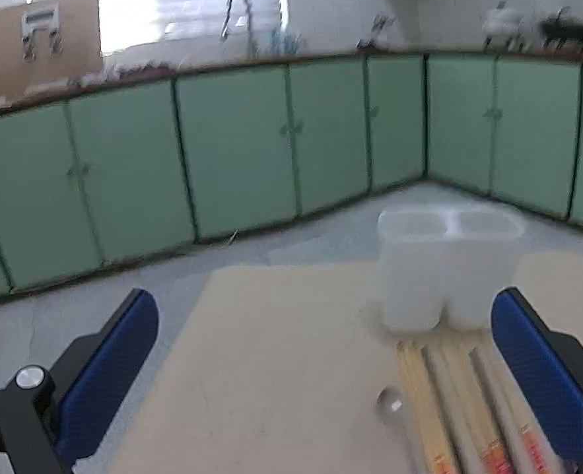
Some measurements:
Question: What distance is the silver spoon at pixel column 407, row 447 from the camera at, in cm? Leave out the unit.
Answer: 29.8

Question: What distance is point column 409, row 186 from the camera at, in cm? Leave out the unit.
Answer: 226.7

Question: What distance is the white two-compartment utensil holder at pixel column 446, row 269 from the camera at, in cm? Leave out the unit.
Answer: 38.8

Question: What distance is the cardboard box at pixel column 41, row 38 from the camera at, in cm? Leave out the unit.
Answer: 130.5

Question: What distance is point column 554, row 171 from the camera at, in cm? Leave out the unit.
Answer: 152.9

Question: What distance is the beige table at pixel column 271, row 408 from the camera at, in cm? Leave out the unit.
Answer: 35.9

